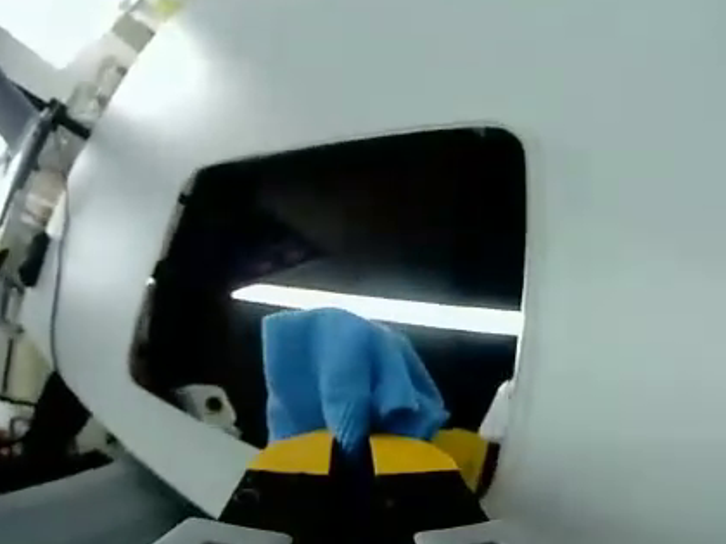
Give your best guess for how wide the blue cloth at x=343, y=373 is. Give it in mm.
54
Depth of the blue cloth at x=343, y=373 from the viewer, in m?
0.109
